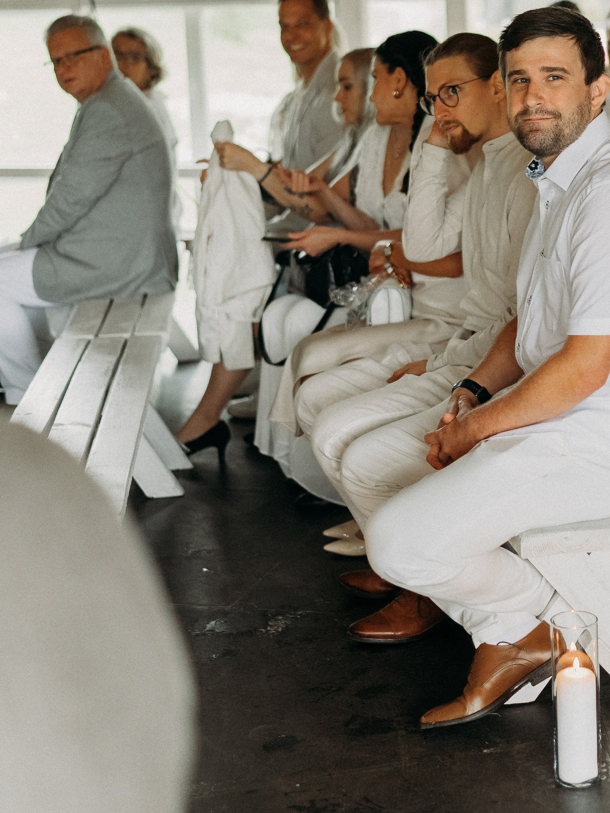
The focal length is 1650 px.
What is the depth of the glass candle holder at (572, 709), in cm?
263.9
